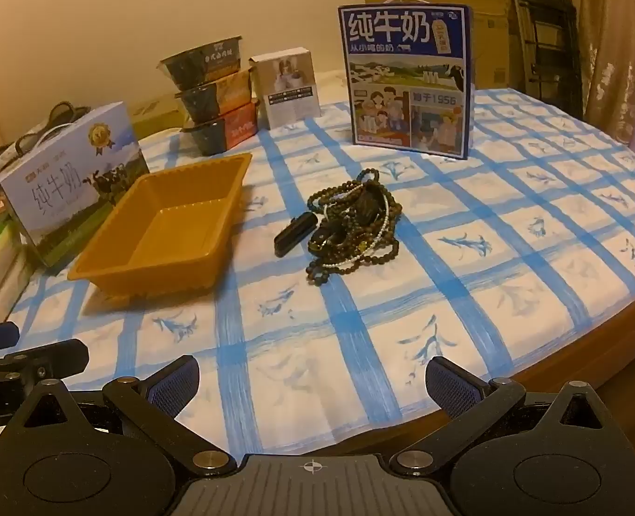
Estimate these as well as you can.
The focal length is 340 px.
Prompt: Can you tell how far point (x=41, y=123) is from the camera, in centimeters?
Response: Approx. 98.1 cm.

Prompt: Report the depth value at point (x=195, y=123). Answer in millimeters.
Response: Approx. 729 mm.

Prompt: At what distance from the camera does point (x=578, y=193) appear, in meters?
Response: Approx. 0.454 m.

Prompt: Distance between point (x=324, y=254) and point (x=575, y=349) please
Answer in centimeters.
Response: Approx. 29.7 cm.

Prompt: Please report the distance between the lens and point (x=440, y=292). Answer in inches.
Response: Approx. 13.3 in.

